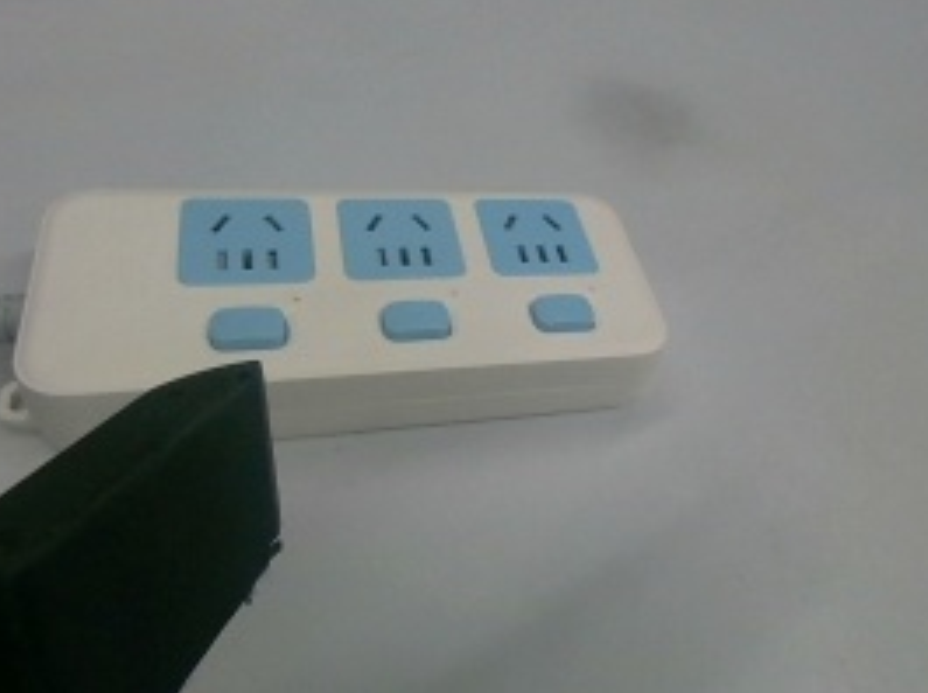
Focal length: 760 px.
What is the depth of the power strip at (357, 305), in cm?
19.8
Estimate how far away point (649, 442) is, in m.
0.24
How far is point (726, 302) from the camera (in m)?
0.29
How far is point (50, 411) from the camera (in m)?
0.17
